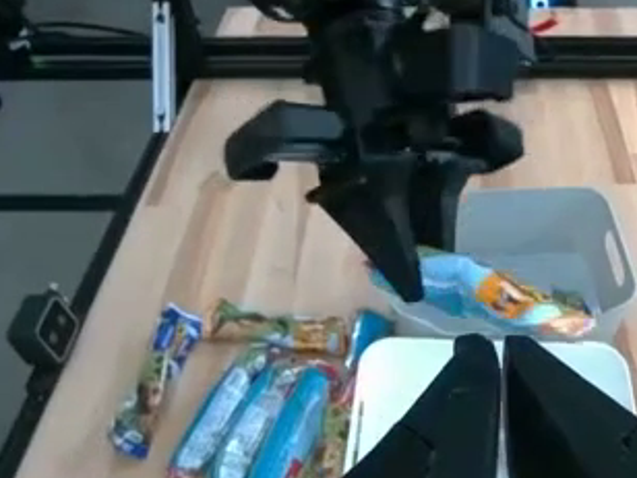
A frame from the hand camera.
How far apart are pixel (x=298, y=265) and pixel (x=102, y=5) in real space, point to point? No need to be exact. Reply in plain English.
About 100 in.

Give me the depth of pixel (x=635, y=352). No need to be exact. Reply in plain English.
Roughly 21 in.

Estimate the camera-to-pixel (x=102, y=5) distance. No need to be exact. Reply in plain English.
Somewhere near 114 in.

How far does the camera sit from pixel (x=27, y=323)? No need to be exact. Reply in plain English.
That's 24 in.

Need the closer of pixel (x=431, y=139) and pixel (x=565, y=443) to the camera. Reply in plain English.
Pixel (x=565, y=443) is closer to the camera.

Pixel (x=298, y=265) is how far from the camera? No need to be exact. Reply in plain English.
26 in or so.

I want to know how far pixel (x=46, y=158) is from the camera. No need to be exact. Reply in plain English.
Maybe 88 in.

